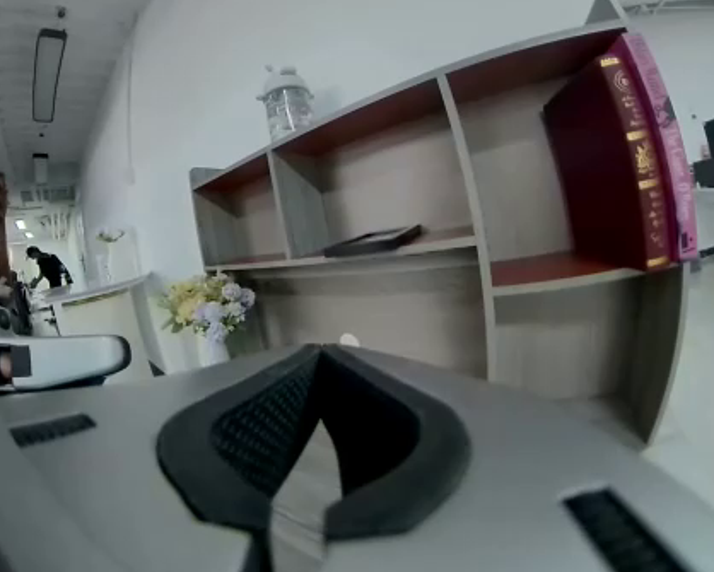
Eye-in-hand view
The surface at (106, 219) or the surface at (398, 48): which one is farther away from the camera? The surface at (106, 219).
between the surface at (427, 2) and the surface at (327, 58) which is further from camera The surface at (327, 58).
How far does the surface at (163, 219) lie from the point of view of this shot? Approx. 37.1 inches.
what depth is the surface at (354, 105) at Approx. 12.1 inches.
What distance is there between the surface at (164, 115) and the surface at (354, 105)? Approx. 41.8 inches.
What's the range from the camera to the surface at (164, 115)? Approx. 30.2 inches.
